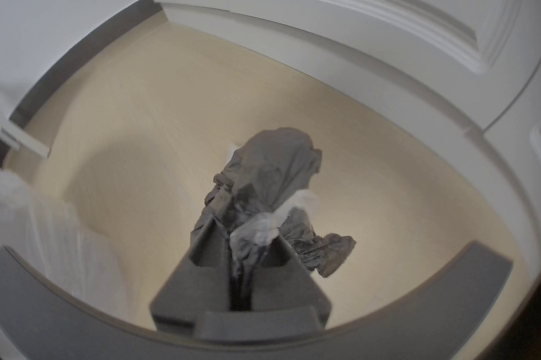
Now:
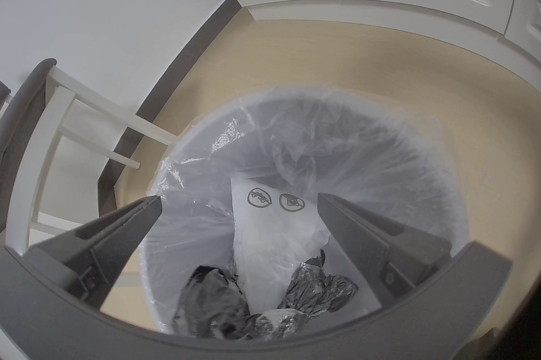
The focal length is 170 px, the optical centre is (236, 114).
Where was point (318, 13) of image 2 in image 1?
[216, 28]
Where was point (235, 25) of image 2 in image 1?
[152, 21]
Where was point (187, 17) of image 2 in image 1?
[103, 0]
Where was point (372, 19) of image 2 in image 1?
[270, 49]
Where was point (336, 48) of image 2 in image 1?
[207, 78]
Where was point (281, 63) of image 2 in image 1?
[147, 80]
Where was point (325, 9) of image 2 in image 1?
[220, 23]
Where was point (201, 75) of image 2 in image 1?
[93, 68]
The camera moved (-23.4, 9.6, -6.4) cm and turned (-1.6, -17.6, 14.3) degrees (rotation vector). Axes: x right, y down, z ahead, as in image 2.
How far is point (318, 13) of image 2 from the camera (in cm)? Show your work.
In image 1: (216, 28)
Lens distortion: too large to triangulate
Depth ≈ 44.2 cm
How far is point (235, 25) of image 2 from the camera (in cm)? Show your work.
In image 1: (152, 21)
Lens distortion: too large to triangulate
Depth ≈ 77.1 cm
